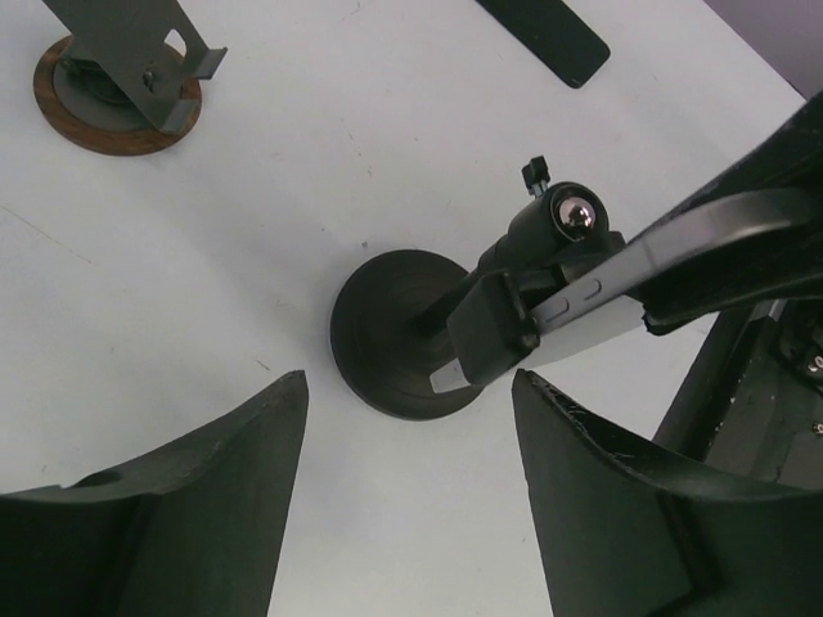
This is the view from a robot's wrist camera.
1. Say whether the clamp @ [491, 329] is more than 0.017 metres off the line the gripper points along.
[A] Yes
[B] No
A
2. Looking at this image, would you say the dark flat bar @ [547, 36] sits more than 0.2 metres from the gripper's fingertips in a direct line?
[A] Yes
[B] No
A
